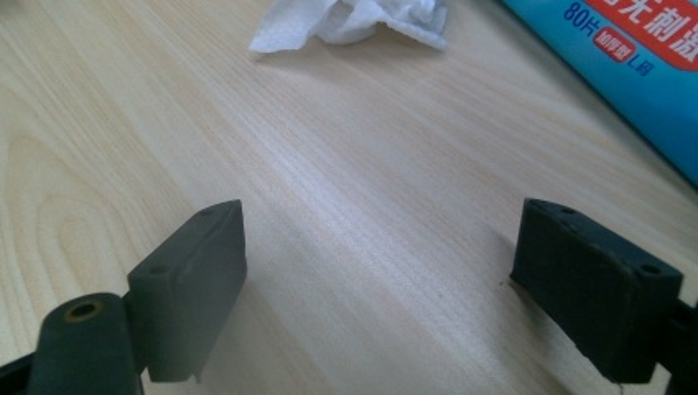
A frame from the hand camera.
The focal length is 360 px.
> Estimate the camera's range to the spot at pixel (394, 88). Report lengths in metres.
I'd estimate 0.141 metres.
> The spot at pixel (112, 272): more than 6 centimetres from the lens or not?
Yes
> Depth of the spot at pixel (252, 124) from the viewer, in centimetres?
13.6 centimetres, roughly.
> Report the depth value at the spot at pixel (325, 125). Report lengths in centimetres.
I'd say 13.3 centimetres.
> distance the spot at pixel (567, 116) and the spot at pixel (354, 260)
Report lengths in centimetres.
Approximately 9.4 centimetres.
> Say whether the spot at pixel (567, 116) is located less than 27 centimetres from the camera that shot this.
Yes
